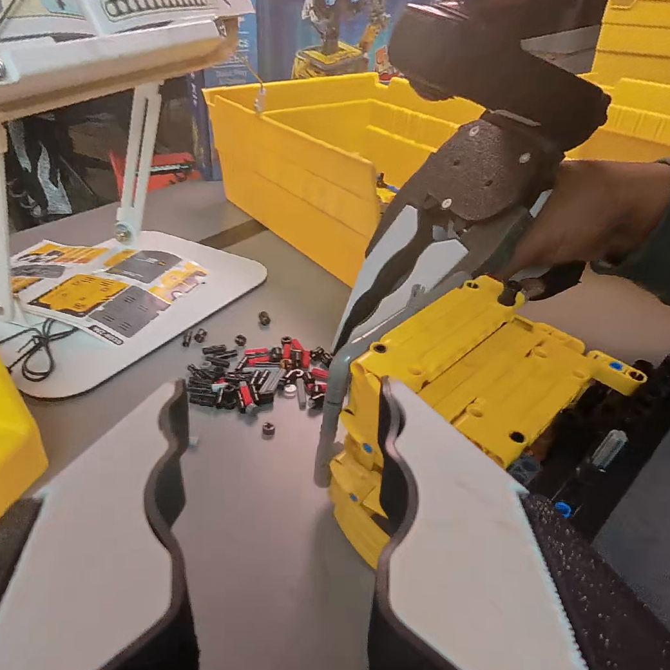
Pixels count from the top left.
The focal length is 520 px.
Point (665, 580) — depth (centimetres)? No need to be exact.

It's roughly 22cm from the lens.

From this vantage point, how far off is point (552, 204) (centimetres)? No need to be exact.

Looks like 31cm.

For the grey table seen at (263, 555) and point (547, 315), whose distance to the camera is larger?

Point (547, 315) is further.

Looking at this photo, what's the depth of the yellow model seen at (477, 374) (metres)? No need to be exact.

Somewhere near 0.20m.

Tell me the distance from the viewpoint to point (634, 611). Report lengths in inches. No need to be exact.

About 3in.

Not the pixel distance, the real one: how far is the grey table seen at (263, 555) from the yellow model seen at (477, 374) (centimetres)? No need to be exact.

Approximately 12cm.

